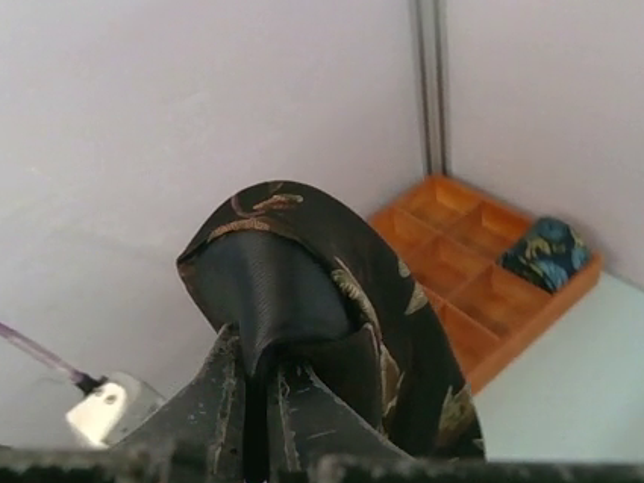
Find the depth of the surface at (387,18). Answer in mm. Around 802 mm
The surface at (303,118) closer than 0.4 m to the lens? No
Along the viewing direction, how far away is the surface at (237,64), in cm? Around 68.3 cm
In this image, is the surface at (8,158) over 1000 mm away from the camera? No
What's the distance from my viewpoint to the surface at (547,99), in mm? Around 774 mm
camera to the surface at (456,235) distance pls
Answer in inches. Around 35.6 in
